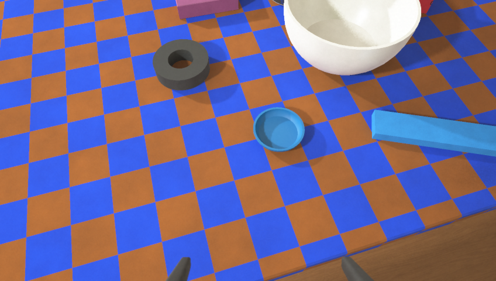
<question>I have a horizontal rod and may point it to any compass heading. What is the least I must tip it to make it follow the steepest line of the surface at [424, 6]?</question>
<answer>About 90°.</answer>
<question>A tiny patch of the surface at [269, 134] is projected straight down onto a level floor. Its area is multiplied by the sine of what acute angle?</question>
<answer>About 90°.</answer>
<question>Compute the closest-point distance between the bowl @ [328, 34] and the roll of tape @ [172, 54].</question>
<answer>About 10.2cm.</answer>
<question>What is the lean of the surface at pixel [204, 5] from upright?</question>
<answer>About 1°.</answer>
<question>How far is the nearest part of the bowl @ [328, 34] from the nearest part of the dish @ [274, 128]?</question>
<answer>About 6.4cm.</answer>
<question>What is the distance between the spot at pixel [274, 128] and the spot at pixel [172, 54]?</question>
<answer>About 16.4cm.</answer>
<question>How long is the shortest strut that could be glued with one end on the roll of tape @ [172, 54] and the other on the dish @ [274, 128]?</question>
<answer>About 9.0cm.</answer>
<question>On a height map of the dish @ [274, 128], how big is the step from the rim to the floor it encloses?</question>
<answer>About 0.9cm.</answer>
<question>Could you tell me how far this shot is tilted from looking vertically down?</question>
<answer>About 30°.</answer>
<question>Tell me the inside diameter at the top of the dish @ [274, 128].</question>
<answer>About 5.3cm.</answer>
